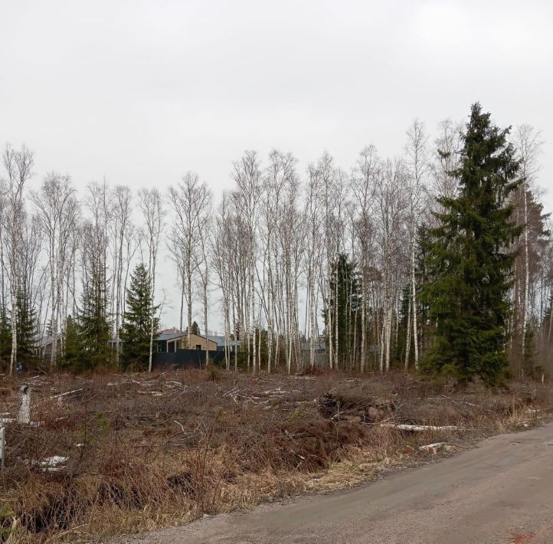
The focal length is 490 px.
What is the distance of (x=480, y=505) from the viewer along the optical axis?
597 centimetres

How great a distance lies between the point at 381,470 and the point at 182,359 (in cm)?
2769

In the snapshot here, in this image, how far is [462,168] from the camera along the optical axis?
17484 mm

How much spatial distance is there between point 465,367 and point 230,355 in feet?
74.3

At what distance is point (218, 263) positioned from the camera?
3538 centimetres

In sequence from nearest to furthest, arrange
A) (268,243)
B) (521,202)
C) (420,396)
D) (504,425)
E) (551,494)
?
(551,494) → (504,425) → (420,396) → (521,202) → (268,243)

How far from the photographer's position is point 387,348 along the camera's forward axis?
2719 centimetres

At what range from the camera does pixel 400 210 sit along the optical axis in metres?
28.7

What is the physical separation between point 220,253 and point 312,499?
2986 cm

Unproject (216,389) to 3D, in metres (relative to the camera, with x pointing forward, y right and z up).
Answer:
(16.58, -2.04, -3.99)

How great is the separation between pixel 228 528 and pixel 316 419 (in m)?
4.89

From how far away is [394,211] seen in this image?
29.2 metres

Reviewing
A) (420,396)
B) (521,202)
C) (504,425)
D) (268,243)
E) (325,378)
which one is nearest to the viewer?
(504,425)

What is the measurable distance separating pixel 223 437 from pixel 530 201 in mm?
24622

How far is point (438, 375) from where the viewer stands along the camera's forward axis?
17172 millimetres

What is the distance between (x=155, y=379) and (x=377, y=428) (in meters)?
13.8

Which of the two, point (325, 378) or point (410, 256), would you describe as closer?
point (325, 378)

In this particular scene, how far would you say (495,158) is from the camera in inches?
695

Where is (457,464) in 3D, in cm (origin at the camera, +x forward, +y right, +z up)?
(834, 309, -329)

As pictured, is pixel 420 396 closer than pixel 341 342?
Yes

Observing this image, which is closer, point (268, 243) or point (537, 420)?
point (537, 420)

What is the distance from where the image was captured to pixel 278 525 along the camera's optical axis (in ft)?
18.1

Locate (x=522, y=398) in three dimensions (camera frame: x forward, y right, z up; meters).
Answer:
(16.17, 8.16, -4.17)
